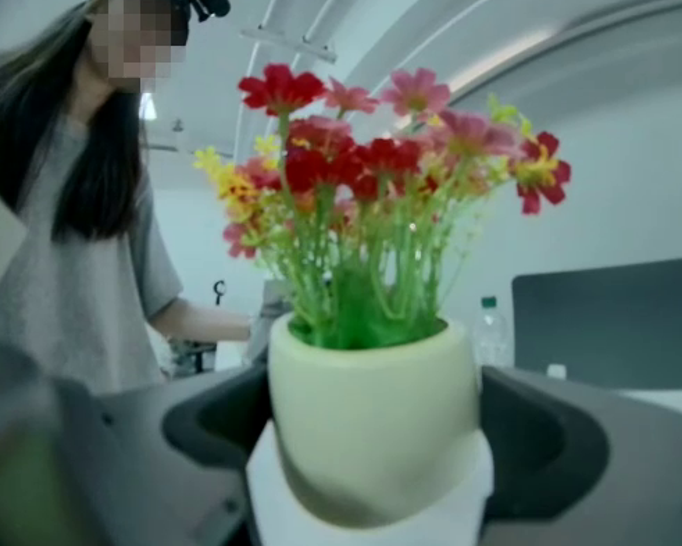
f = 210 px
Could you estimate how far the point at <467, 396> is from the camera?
About 0.069 m from the camera.

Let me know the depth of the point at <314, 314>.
0.092 m, roughly.

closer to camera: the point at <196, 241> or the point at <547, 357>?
It looks like the point at <547, 357> is nearer.

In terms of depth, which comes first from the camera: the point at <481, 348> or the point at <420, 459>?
The point at <420, 459> is closer.

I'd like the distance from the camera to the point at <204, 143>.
It's 2.898 m away.

